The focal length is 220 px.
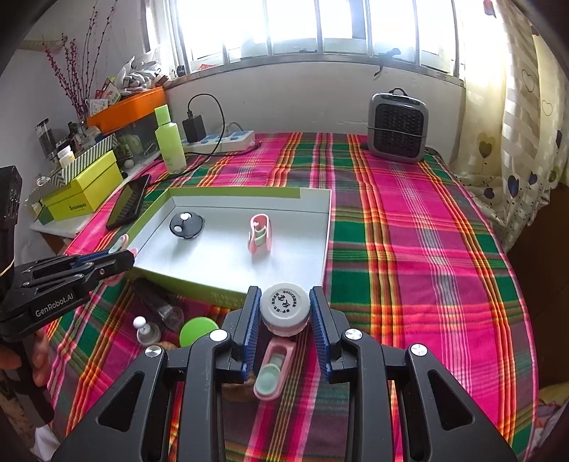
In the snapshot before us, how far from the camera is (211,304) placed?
19.1cm

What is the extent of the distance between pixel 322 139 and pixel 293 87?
20.3 cm

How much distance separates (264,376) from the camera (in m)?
0.125

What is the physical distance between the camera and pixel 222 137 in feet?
1.592

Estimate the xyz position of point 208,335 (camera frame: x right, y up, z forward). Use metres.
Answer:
(-0.029, -0.038, 0.078)

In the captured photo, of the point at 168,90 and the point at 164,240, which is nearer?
the point at 164,240

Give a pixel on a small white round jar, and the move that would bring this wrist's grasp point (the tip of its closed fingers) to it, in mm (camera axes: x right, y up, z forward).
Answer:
(284, 309), offset (0, 0, -21)

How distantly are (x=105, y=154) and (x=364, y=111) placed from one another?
0.710 m

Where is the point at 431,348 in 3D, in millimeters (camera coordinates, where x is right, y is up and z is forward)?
(126, -92, 135)

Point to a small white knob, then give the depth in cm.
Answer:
[142,328], 15.4 cm

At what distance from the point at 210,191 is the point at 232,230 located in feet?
0.227

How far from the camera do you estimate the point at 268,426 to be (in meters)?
0.113

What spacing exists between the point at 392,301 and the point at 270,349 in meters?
0.116

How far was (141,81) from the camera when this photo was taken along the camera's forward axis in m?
0.398

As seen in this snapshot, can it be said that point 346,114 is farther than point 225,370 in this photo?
Yes

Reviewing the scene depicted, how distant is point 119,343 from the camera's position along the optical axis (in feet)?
0.525

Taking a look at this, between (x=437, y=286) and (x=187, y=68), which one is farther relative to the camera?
(x=187, y=68)

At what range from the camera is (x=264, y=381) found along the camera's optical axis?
12.2 centimetres

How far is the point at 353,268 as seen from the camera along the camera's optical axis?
0.679ft
